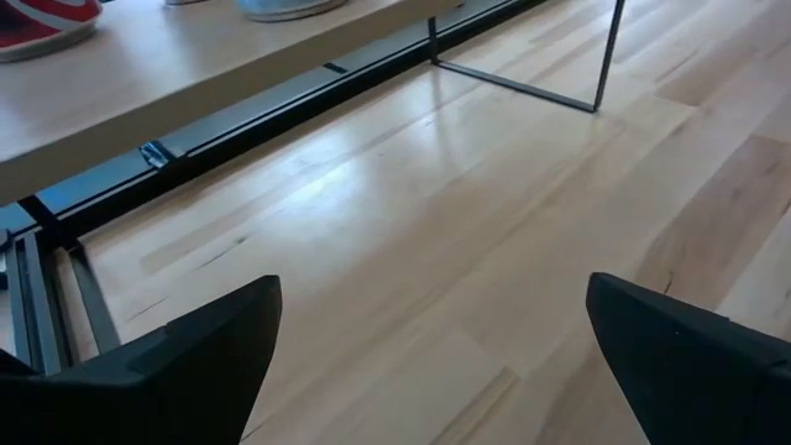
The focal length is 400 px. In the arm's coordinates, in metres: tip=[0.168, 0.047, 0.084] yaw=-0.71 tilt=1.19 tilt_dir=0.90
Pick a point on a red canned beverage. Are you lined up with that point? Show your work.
Red canned beverage: at (45, 25)
Spot straight below the gripper: (447, 438)
Offset right in the picture: about -0.162 m
Offset up in the picture: about 0.122 m
Picture right, in the arm's axes = (cos(yaw), sin(yaw)) = (cos(-0.71), sin(-0.71)) = (0.758, -0.652)
Picture up, in the arm's axes = (-sin(yaw), cos(yaw)) = (0.652, 0.758)
Move = offset right * picture right + offset up * picture up = -0.162 * (0.758, -0.652) + 0.122 * (0.652, 0.758) = (-0.043, 0.198) m
New position = tip + move = (0.168, 0.047) + (-0.043, 0.198) = (0.125, 0.245) m
Length of the move = sqrt((-0.043)^2 + 0.198^2) = 0.203 m
Lined up (within 0.02 m)? 0.203 >= 0.02, so no
